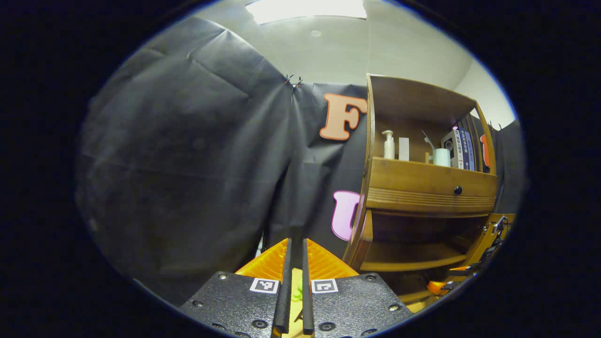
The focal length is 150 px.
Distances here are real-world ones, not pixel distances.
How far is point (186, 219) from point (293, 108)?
77.4 cm

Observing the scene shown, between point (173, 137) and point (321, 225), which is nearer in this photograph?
point (173, 137)

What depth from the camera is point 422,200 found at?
234 millimetres

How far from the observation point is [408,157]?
1.652 ft

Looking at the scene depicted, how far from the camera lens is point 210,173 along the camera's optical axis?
1.211ft

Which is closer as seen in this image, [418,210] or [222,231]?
[418,210]

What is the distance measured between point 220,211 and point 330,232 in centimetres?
44.7

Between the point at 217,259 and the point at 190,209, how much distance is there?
0.220m

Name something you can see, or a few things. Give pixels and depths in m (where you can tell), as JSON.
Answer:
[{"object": "ceiling light", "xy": [305, 9]}, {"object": "white cup", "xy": [441, 156]}, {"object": "pump bottle", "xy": [389, 145], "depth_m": 0.521}, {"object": "black cloth", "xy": [187, 165], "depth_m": 0.304}]

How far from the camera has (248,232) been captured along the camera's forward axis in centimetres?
47.9

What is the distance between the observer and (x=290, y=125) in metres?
0.749

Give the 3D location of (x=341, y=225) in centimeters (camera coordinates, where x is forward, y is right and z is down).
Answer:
(57.7, 17.2, 25.9)

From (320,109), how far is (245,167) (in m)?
0.545

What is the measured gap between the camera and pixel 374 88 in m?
0.490

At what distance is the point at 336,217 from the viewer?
590mm

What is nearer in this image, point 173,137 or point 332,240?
point 173,137

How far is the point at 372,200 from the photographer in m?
0.272

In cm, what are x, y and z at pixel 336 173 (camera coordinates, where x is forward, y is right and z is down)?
(64.3, 16.1, 1.3)
